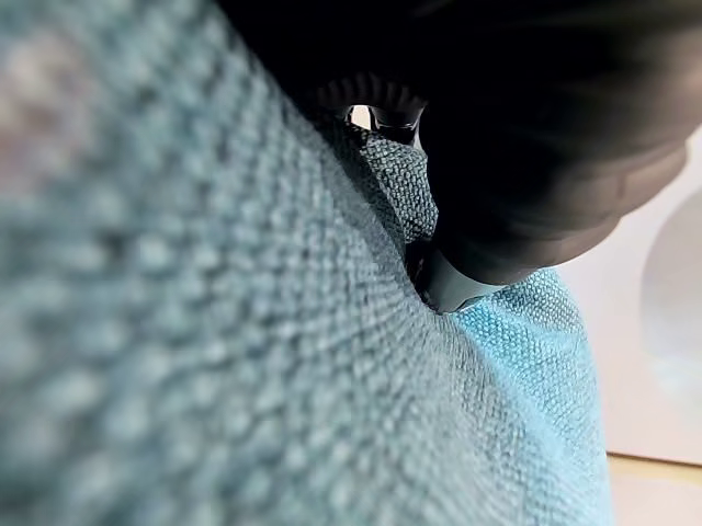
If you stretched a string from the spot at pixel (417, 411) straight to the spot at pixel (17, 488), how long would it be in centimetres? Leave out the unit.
5.6

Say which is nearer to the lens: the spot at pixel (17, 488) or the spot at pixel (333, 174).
spot at pixel (17, 488)

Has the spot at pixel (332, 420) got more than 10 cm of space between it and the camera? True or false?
False.

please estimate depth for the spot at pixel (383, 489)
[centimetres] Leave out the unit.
5.3

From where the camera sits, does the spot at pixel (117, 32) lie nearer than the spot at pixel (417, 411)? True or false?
True.

